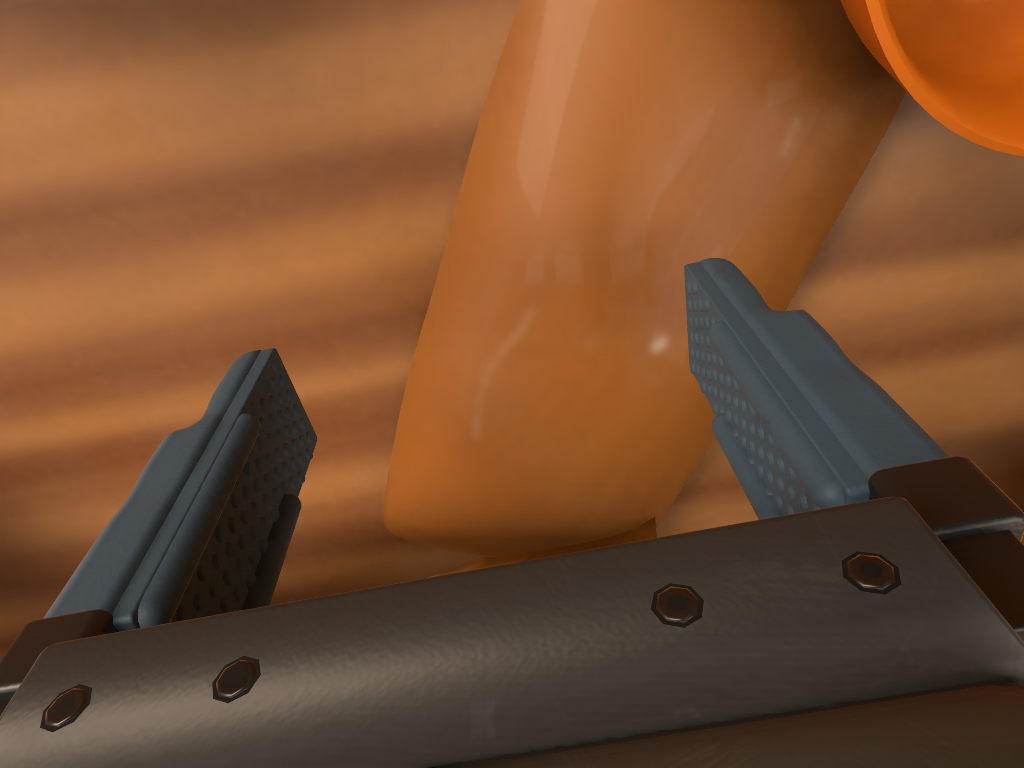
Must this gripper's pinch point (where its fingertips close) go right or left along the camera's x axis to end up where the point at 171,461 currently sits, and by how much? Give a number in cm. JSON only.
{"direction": "left", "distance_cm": 5.6}

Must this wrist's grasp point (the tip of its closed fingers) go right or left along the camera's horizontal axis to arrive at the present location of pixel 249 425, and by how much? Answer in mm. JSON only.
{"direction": "left", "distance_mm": 45}

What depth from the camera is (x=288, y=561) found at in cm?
25.8

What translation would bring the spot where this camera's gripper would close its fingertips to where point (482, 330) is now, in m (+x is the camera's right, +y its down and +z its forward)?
(-0.003, -0.009, 0.038)

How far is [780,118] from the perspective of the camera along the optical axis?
0.160m

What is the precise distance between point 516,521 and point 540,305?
3.27 inches

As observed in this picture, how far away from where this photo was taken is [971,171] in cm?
18.9

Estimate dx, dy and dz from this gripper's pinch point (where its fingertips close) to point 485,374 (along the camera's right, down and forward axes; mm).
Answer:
(-2, 4, 42)

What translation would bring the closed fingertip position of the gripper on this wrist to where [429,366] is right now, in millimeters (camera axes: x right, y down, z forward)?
(-21, 1, 53)

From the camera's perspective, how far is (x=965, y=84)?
0.155 m

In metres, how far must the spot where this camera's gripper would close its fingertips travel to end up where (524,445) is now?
0.057

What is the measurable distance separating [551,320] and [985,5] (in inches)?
5.26

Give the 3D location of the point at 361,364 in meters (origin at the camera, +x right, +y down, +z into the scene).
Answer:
(-0.050, -0.007, 0.212)

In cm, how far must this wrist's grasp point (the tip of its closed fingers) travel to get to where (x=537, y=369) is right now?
3.9

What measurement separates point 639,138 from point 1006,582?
126mm

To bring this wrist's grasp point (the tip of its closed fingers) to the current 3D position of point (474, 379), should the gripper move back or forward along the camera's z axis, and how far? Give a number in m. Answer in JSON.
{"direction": "forward", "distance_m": 0.044}

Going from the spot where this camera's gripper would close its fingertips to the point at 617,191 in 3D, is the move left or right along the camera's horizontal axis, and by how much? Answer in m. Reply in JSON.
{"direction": "right", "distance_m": 0.033}

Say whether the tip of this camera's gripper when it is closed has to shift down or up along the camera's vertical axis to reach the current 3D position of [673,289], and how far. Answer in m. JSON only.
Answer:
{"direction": "up", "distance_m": 0.019}

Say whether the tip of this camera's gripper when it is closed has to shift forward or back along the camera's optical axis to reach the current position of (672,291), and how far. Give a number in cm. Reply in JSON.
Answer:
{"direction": "forward", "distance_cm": 2.1}

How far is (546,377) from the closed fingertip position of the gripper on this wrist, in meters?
0.040
